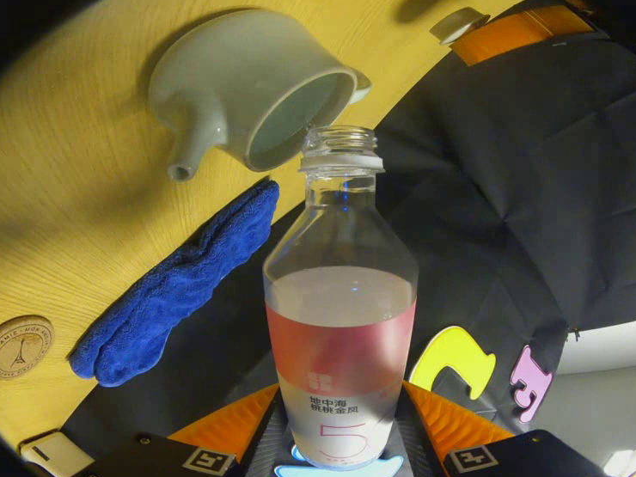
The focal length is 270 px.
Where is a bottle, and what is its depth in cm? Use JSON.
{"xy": [339, 265], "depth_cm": 8.1}
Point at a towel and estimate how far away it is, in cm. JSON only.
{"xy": [120, 344], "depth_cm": 21.4}
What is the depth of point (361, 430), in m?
0.10
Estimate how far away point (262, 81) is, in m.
0.07
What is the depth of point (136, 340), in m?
0.24
